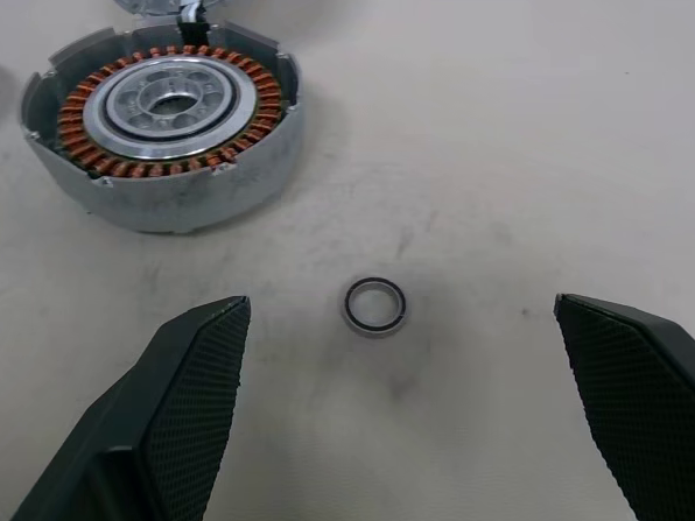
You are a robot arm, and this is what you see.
In this photo, of point column 230, row 86 and point column 261, row 305, the one closer to the camera is point column 261, row 305.
Comparing how far point column 184, row 229 and point column 356, row 170 are from the camera, the nearer is point column 184, row 229.
From the viewpoint of this photo, the housing at column 162, row 126 is 6 inches away.
Point column 289, row 60 lies at roughly 7 inches from the camera.
The estimated depth of point column 222, row 125 from the camera is 6 inches.
Measured from the camera, point column 266, row 190 is 6 inches away.
